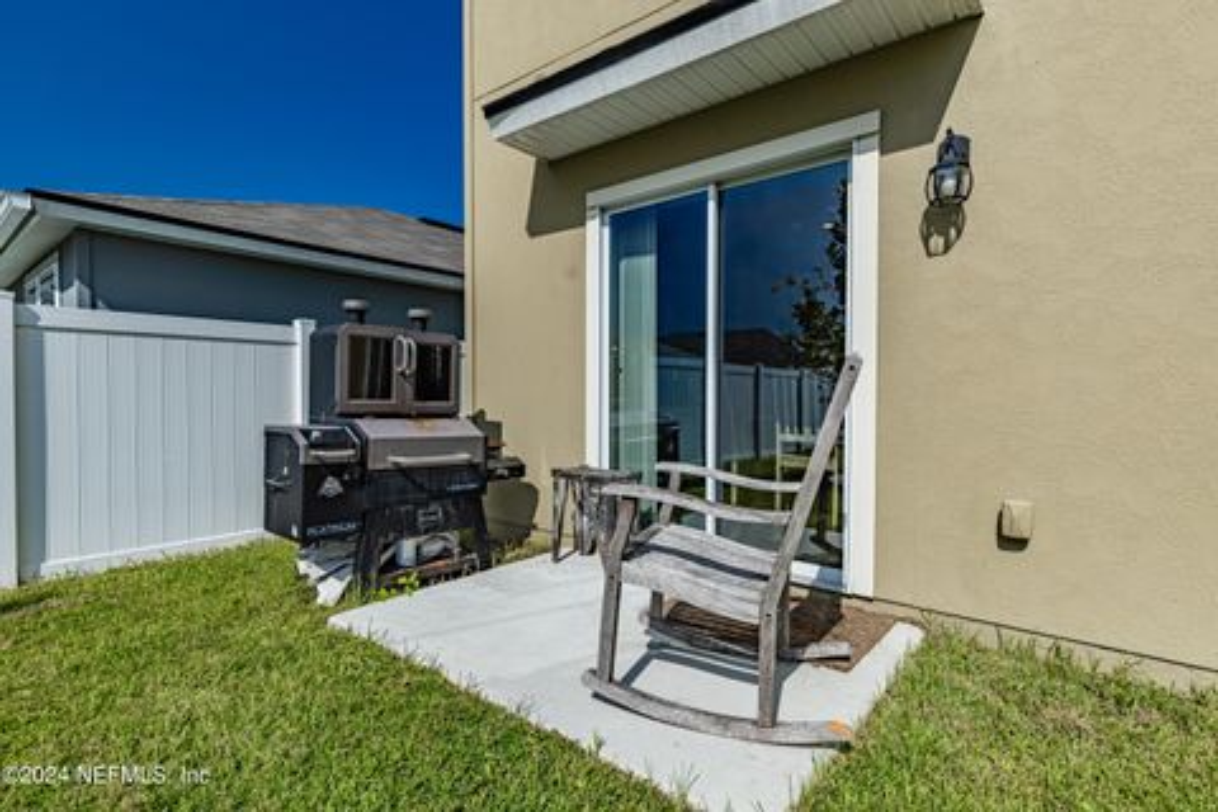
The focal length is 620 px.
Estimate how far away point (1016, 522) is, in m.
2.910
